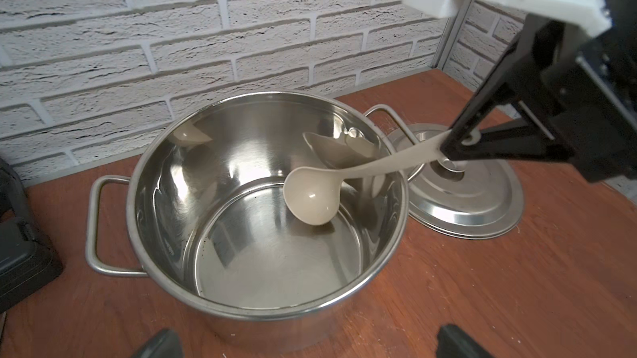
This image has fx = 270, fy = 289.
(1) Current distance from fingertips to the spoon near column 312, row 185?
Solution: 27.3 cm
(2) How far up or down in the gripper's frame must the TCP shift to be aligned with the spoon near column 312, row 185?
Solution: down 8.1 cm
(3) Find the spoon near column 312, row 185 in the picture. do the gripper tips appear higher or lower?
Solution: lower
